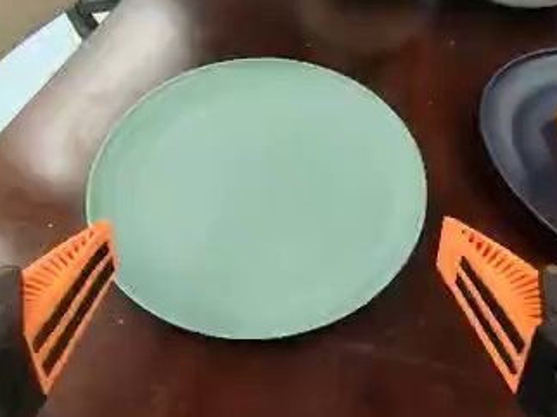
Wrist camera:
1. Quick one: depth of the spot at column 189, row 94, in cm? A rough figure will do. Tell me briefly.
In camera coordinates, the spot at column 189, row 94 has a depth of 37 cm.
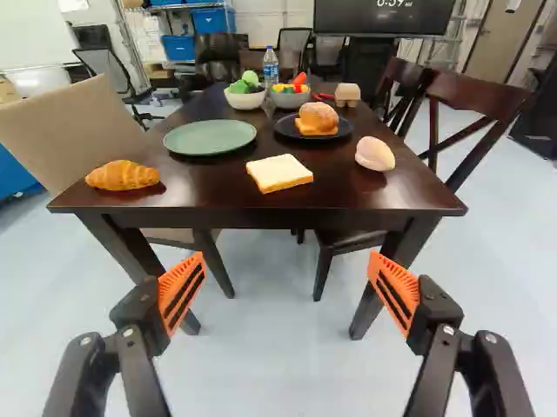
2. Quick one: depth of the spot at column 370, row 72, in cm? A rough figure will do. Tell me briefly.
In camera coordinates, the spot at column 370, row 72 has a depth of 291 cm.
